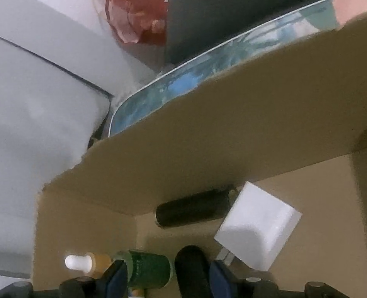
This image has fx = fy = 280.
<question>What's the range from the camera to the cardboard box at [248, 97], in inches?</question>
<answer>5.1 inches.</answer>
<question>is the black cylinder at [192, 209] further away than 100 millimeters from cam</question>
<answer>Yep.</answer>
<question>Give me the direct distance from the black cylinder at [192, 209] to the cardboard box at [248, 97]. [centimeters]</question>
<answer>About 11.6 centimeters apart.</answer>
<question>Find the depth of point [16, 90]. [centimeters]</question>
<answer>About 93.9 centimeters from the camera.</answer>
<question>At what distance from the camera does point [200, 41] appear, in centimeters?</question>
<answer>Roughly 41.5 centimeters.</answer>
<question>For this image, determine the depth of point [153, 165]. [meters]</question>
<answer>About 0.189 meters from the camera.</answer>
